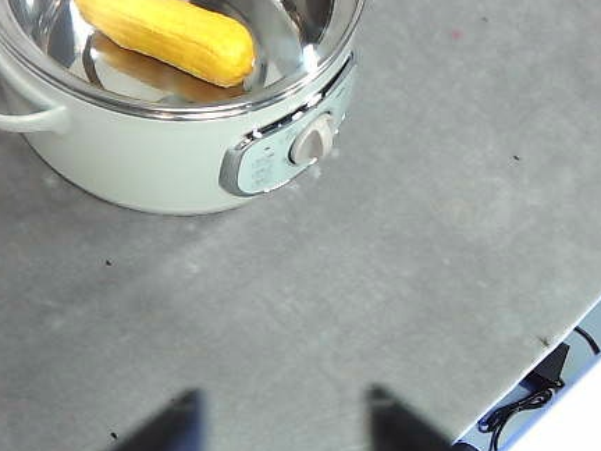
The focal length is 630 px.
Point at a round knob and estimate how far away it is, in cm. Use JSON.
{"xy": [312, 145], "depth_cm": 41.3}
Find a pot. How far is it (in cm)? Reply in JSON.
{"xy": [157, 139], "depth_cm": 36.3}
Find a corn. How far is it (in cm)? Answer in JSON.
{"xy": [167, 28], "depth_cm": 42.8}
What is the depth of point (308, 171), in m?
0.51
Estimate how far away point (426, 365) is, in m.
0.46
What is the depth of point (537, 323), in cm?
48.0
